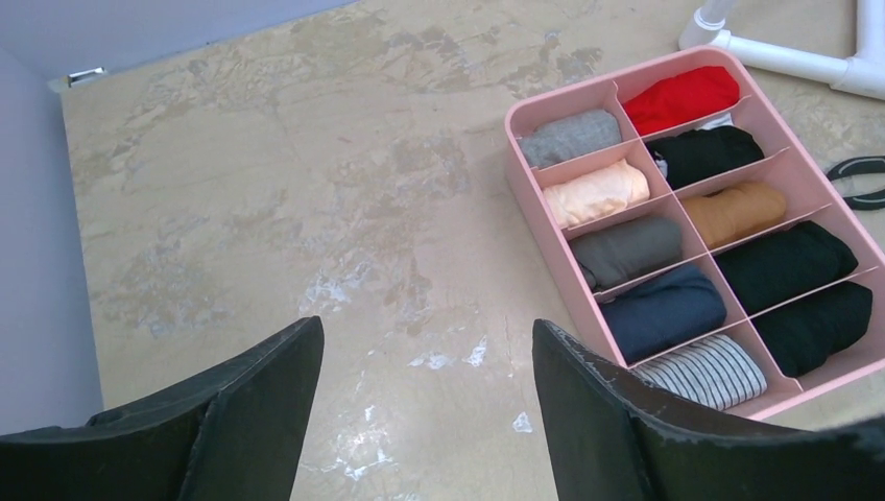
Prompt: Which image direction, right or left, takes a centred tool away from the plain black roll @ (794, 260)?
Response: Left.

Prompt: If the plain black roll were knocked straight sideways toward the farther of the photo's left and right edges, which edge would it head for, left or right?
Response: Left.

